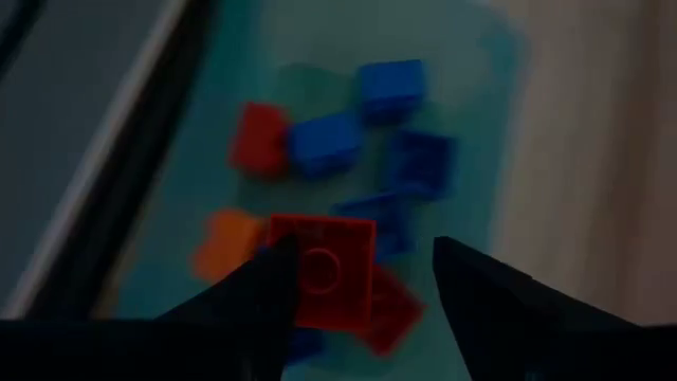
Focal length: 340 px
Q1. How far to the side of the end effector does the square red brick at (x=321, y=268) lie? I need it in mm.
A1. left 16 mm

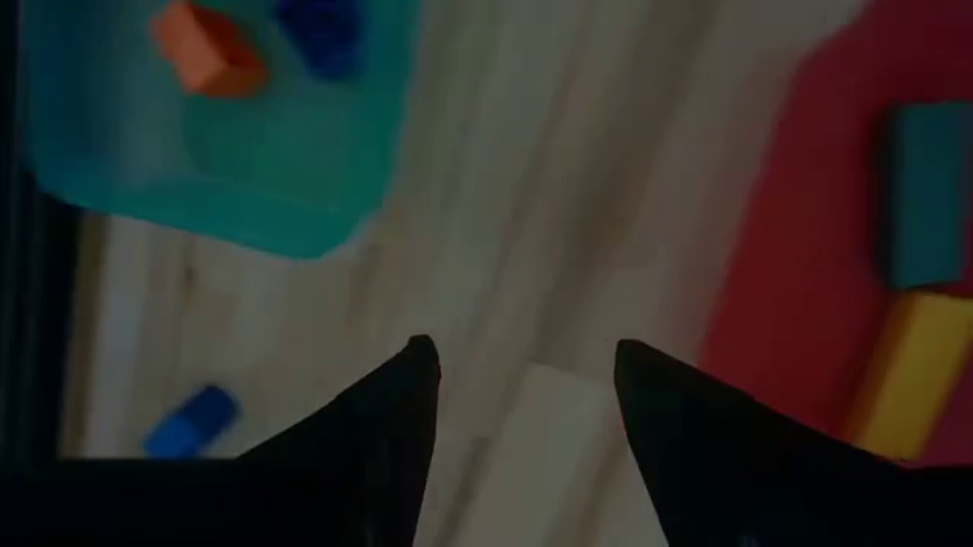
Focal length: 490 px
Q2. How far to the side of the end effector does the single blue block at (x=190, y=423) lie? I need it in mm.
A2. left 162 mm

